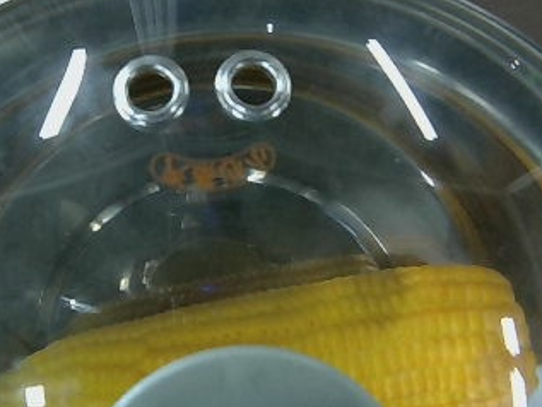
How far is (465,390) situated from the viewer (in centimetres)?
23.7

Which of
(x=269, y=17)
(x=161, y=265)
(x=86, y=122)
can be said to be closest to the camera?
(x=269, y=17)

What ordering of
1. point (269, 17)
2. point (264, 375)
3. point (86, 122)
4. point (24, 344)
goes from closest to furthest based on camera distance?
point (264, 375), point (269, 17), point (86, 122), point (24, 344)

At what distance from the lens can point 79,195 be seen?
0.863 feet

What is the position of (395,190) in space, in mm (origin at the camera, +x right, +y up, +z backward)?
(42, 4, -271)

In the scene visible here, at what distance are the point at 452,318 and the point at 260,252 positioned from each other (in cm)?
8.2

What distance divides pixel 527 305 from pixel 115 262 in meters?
0.139

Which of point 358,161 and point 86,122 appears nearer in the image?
point 86,122

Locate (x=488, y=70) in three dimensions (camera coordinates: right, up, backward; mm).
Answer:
(54, 33, -202)

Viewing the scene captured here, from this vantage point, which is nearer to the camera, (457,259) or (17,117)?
(17,117)

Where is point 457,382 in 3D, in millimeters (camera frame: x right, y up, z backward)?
(53, -51, -236)

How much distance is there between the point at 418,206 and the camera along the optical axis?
27.0 centimetres

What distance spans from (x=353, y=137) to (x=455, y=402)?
8.6cm

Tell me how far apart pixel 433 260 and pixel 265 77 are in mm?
85

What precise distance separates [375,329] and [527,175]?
60mm

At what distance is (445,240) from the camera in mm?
270

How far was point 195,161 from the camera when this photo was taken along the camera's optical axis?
0.890ft

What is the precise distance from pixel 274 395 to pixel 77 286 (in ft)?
0.471

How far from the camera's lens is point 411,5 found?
0.644 feet

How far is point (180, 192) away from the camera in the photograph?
0.920 ft

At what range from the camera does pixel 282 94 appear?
0.794ft

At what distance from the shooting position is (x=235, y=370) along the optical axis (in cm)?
15.6

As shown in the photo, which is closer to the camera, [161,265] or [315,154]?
[315,154]
